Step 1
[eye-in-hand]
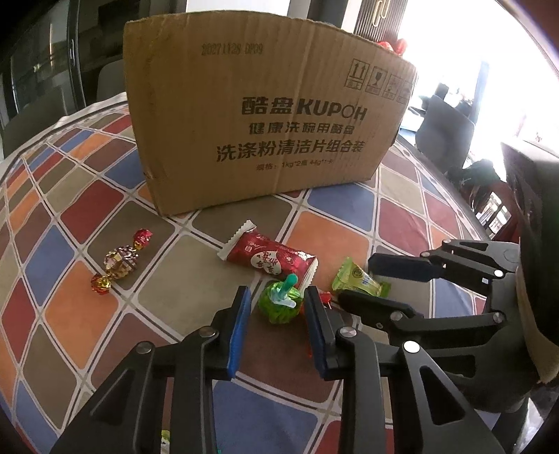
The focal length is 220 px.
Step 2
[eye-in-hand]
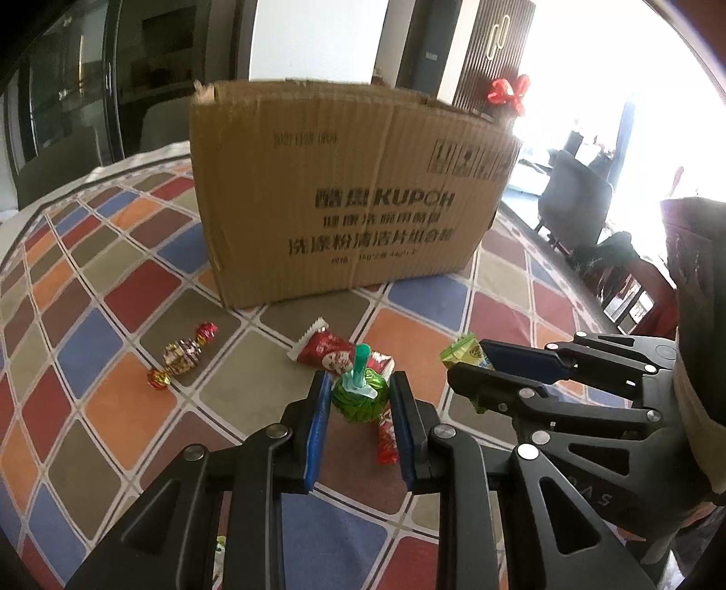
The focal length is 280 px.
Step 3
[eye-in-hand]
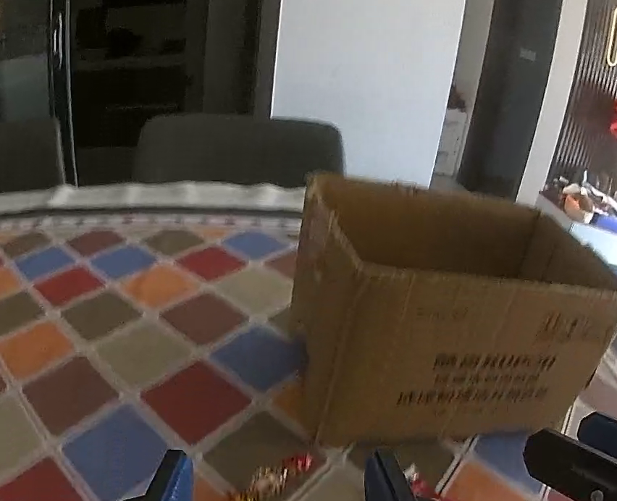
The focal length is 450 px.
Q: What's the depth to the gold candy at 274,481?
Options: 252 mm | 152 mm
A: 252 mm
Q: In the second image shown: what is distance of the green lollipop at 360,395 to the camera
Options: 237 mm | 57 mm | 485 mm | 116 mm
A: 116 mm
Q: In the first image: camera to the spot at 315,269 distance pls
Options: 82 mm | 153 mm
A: 153 mm
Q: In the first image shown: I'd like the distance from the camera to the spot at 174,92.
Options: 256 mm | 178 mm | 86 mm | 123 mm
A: 86 mm
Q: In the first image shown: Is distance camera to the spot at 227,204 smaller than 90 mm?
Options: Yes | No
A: No
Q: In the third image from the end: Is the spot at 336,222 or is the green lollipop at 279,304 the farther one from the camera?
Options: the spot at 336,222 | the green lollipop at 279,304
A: the spot at 336,222
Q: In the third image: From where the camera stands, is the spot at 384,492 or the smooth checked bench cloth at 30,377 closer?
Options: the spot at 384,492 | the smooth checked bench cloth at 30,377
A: the spot at 384,492
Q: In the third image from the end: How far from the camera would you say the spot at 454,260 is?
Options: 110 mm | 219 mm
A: 110 mm
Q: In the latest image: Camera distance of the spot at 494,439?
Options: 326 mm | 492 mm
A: 326 mm
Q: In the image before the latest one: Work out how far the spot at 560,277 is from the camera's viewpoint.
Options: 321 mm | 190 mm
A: 321 mm
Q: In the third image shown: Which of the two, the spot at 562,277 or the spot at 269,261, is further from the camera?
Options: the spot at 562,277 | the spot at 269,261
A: the spot at 269,261
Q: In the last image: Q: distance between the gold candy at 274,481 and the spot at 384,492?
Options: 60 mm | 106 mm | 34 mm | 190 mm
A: 190 mm
